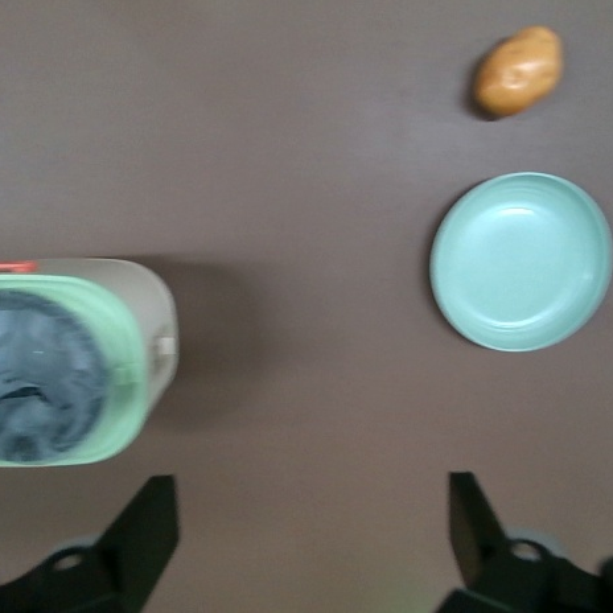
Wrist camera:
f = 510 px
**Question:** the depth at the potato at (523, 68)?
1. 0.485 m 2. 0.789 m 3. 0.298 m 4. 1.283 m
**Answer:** 1

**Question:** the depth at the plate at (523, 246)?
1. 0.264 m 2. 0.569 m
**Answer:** 2

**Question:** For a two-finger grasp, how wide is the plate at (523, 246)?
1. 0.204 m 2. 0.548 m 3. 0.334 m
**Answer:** 1

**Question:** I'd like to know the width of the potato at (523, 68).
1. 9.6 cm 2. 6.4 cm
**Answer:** 2

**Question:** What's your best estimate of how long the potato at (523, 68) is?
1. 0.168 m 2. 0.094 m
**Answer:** 2

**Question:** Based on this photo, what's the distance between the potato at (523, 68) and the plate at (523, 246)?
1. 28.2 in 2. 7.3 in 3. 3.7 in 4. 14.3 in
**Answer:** 2

